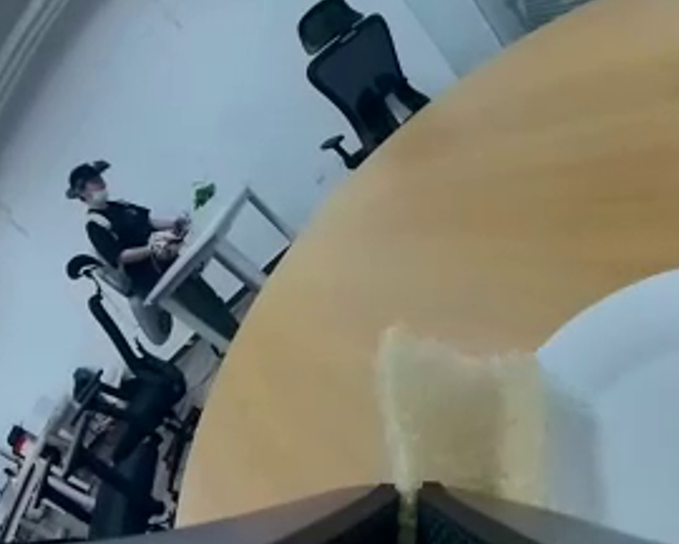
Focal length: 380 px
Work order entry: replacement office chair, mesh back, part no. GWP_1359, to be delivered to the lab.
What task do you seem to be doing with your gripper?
I seem to be handling a pale yellow, sponge-like piece at a wooden table, next to a white round item.
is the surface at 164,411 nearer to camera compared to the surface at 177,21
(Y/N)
Y
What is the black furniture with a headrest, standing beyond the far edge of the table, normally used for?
It is an office chair, normally used for sitting on.
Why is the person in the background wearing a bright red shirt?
The person's shirt is not bright red; it looks black or very dark.
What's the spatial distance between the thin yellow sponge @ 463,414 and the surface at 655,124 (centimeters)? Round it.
roughly 23 cm
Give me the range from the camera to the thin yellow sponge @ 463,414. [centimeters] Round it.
11 cm.
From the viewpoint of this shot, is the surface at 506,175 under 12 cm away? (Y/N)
N
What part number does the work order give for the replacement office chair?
GWP_1359
